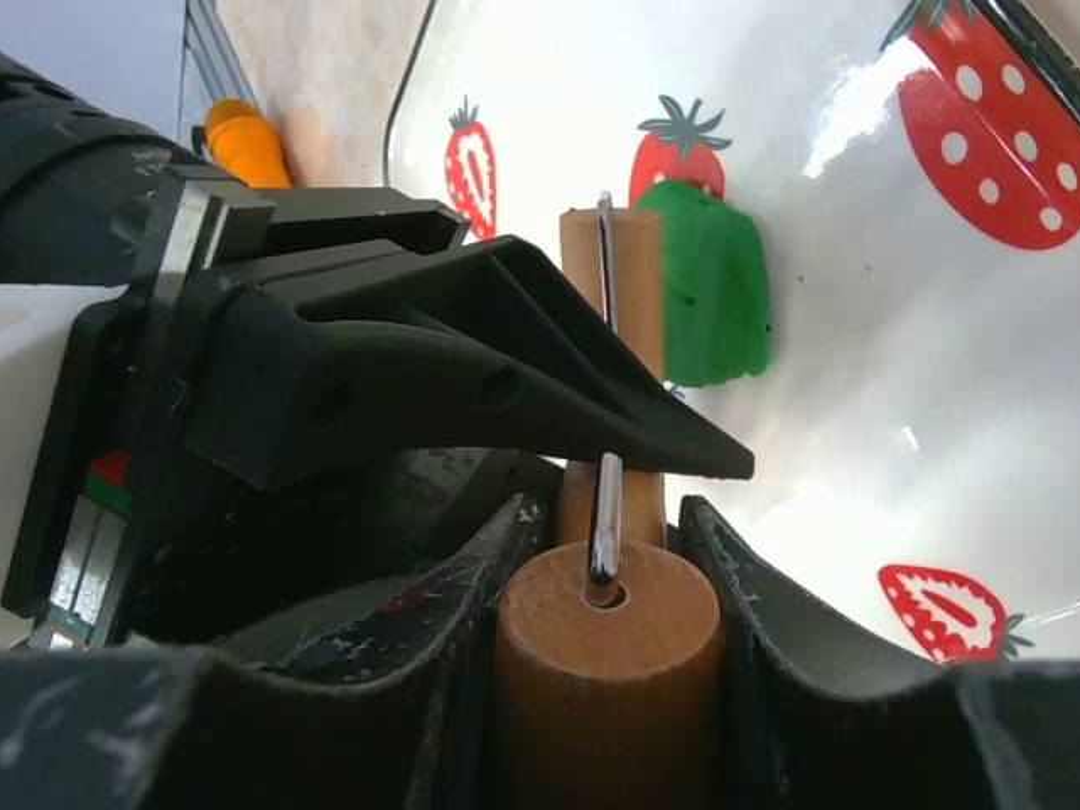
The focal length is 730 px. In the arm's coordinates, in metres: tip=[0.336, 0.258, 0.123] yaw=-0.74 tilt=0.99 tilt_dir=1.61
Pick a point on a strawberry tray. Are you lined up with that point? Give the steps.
Strawberry tray: pixel (1035, 421)
Spot straight below the gripper: (871, 424)
Gap right in the picture ≈ 0.046 m
Gap up in the picture ≈ 0.009 m
Picture right, in the arm's axes = (cos(yaw), sin(yaw)) = (cos(-0.74), sin(-0.74)) = (0.738, -0.674)
Picture up, in the arm's axes = (-sin(yaw), cos(yaw)) = (0.674, 0.738)
Move = gap right × picture right + gap up × picture up = 0.046 × (0.738, -0.674) + 0.009 × (0.674, 0.738) = (0.040, -0.024) m
Target = tip + move = (0.336, 0.258) + (0.040, -0.024) = (0.376, 0.234) m
Length of the move = √(0.040² + (-0.024)²) = 0.047 m
Lined up (within 0.02 m)? 0.047 ≥ 0.02, so no
